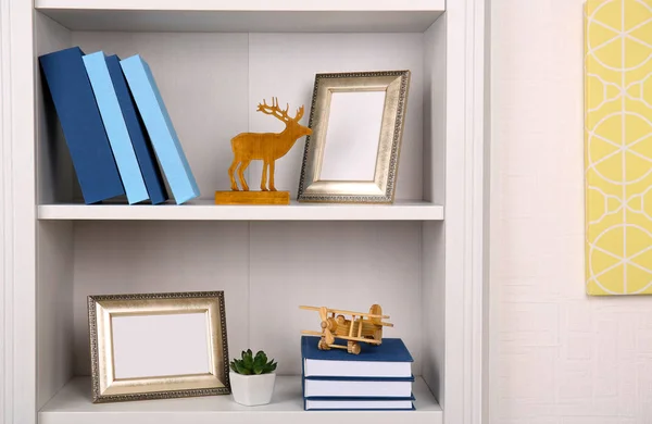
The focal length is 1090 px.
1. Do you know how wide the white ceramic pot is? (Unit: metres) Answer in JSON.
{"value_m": 0.06}
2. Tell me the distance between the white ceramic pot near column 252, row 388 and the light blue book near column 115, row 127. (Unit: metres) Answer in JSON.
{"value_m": 0.44}
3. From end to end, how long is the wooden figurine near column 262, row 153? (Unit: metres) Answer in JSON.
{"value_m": 0.17}
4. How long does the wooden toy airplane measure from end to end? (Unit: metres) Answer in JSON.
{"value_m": 0.14}
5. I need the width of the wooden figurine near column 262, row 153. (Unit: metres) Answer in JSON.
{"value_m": 0.12}
